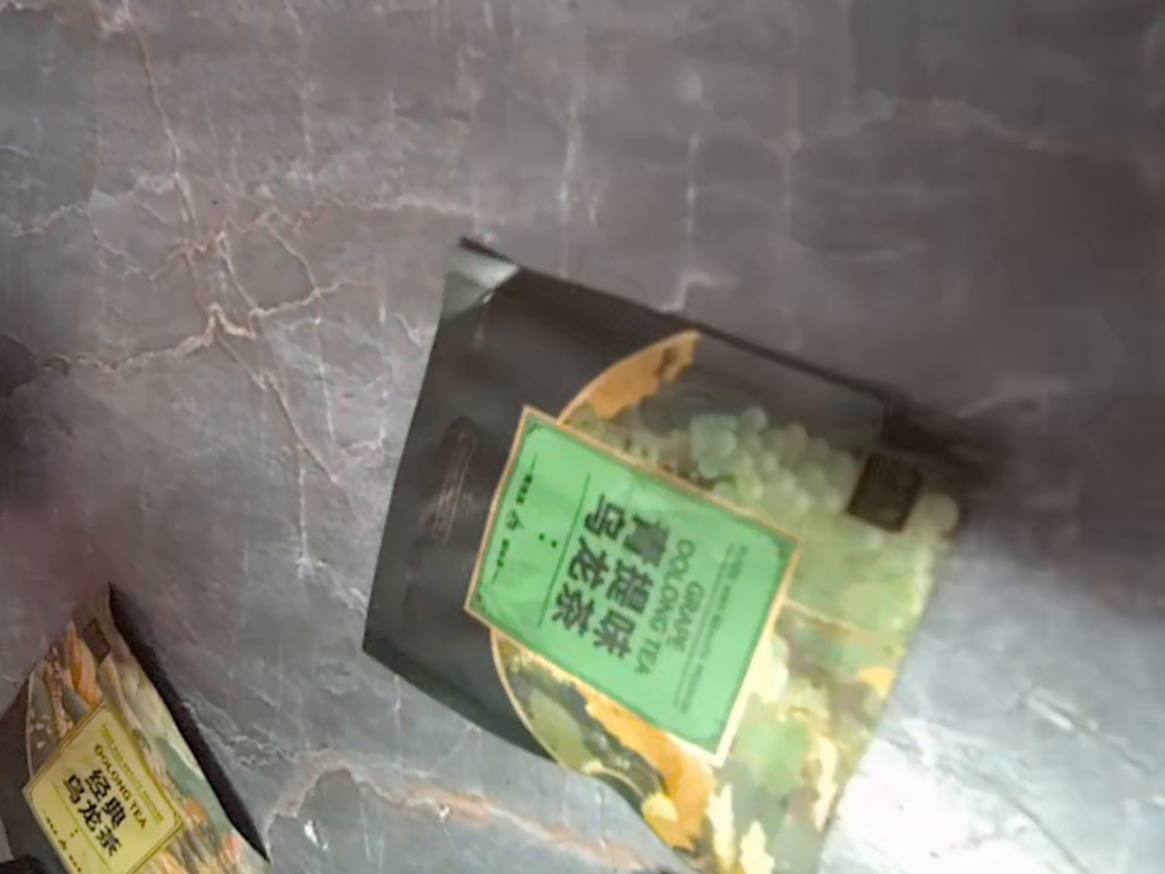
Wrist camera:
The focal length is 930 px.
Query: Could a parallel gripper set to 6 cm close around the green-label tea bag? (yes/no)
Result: no
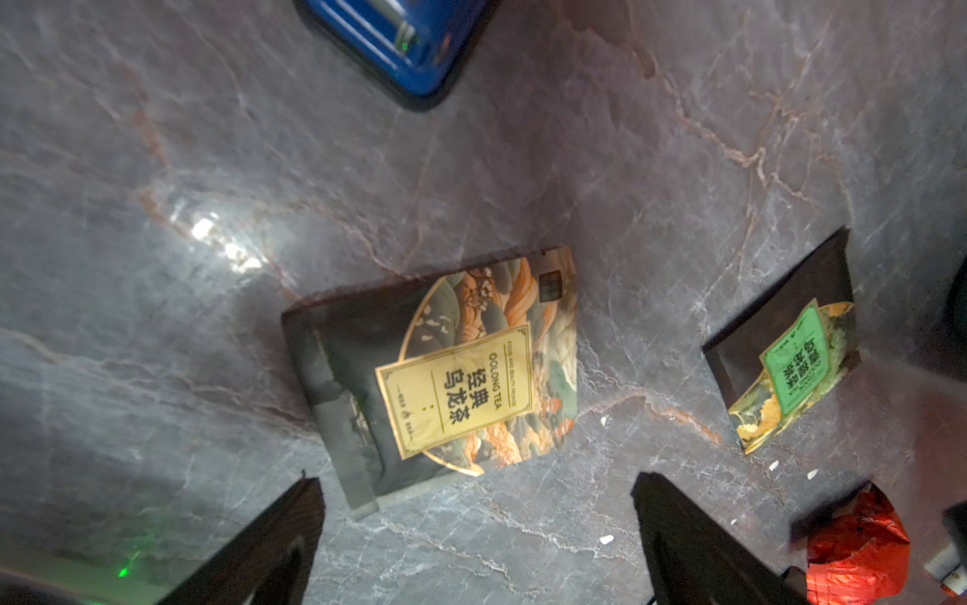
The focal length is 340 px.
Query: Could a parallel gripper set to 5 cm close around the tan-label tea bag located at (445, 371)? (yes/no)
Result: no
